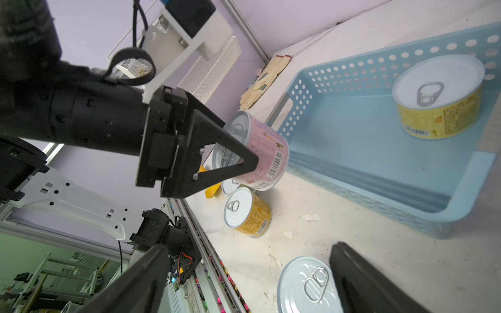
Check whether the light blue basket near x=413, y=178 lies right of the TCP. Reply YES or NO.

YES

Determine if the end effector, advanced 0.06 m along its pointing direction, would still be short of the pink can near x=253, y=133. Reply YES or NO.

YES

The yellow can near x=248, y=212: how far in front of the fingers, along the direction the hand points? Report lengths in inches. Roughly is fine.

7 in

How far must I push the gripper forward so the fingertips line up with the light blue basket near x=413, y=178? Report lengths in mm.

127 mm

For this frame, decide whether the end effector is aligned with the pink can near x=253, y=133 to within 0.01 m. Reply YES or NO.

NO

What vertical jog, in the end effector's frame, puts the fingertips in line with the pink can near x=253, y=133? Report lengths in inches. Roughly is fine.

1 in up

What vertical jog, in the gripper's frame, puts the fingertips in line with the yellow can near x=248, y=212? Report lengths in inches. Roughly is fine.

5 in down

